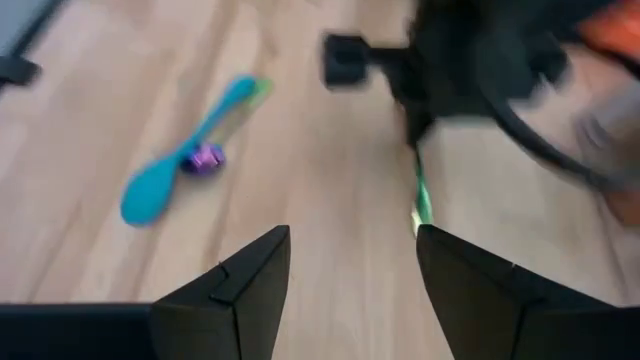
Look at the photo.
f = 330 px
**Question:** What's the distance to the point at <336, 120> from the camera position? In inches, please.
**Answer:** 11.5in

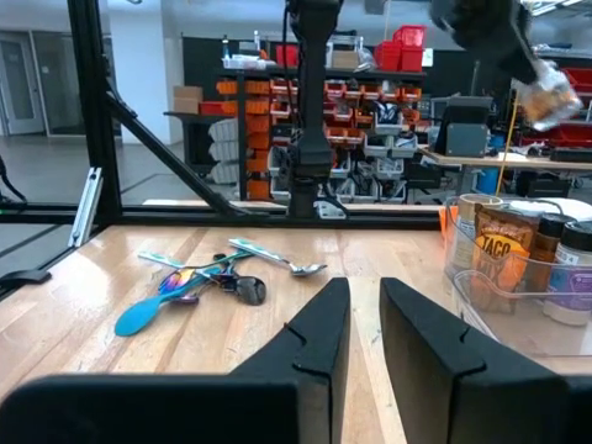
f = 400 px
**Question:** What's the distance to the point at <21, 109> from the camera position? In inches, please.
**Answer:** 197.9in

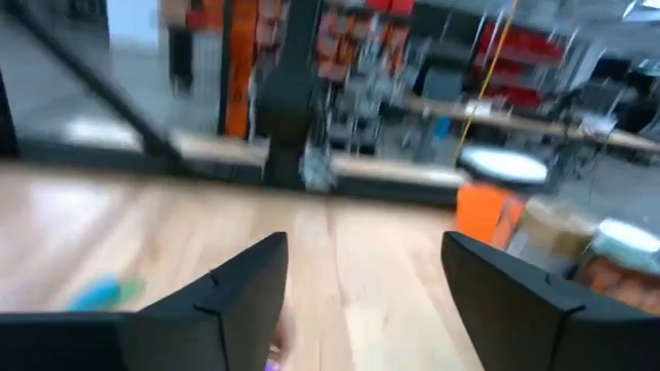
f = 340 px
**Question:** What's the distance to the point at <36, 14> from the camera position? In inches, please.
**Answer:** 14.0in

